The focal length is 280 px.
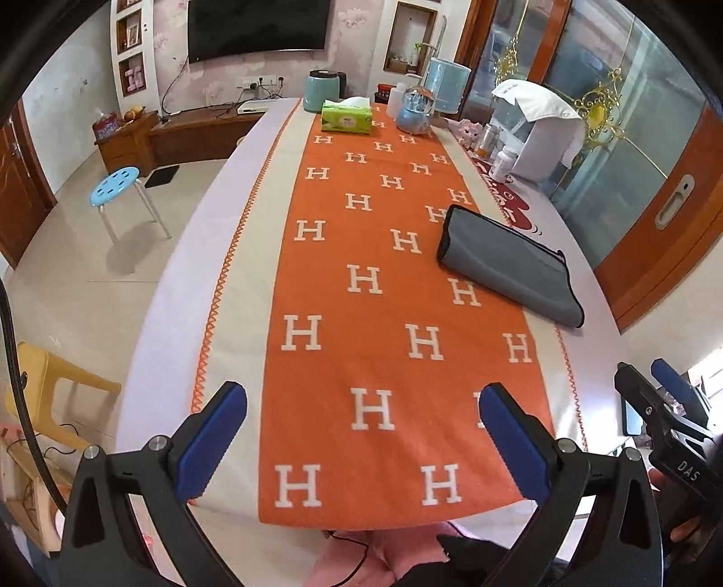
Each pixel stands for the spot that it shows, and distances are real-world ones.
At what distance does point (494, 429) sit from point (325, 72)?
948 mm

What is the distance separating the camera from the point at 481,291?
0.400m

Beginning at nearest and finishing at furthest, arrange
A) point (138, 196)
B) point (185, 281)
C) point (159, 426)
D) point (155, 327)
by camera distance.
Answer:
point (159, 426) → point (155, 327) → point (185, 281) → point (138, 196)

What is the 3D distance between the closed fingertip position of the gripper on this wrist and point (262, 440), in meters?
0.187

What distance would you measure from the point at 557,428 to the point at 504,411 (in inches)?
13.18

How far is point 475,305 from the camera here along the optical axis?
15.11 inches

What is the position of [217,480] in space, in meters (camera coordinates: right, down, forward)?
(-0.146, 0.179, 0.216)

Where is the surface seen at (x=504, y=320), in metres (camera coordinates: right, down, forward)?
(0.216, 0.022, 0.376)

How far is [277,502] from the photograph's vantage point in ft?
0.709

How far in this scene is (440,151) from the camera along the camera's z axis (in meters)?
0.666

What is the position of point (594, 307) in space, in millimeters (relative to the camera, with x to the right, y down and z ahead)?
(504, 4, 439)

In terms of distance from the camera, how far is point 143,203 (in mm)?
1464

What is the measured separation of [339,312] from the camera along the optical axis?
1.133 feet

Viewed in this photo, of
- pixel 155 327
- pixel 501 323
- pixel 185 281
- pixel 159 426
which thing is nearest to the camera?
pixel 159 426

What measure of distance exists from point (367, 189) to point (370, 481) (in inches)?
18.68

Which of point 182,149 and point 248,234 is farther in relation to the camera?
point 182,149

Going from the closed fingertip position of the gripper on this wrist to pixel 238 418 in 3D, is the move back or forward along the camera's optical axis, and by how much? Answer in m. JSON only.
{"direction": "back", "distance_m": 0.031}

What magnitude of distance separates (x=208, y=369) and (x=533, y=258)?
56.5 centimetres

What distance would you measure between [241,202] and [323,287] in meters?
0.236

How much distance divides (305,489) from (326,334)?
0.178 meters

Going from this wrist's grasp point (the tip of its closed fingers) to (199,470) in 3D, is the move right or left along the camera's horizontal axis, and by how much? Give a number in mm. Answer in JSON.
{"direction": "left", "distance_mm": 50}

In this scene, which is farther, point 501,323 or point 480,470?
point 501,323

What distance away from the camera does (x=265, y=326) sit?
1.048 feet

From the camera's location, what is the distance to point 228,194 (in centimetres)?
44.4

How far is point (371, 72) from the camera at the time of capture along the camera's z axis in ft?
5.055

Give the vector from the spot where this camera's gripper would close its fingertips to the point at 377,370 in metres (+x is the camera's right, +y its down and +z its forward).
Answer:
(0.020, 0.039, 0.180)

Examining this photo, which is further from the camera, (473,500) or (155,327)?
(155,327)
